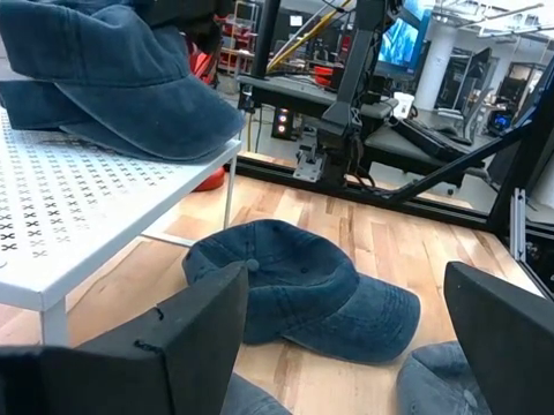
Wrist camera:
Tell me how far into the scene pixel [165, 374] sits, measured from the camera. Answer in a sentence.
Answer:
The camera is 6.2 cm from pixel [165, 374].
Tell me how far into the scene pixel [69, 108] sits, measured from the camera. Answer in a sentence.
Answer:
The camera is 34.0 cm from pixel [69, 108].
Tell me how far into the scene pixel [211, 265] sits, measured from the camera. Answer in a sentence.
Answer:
The camera is 42.9 cm from pixel [211, 265].
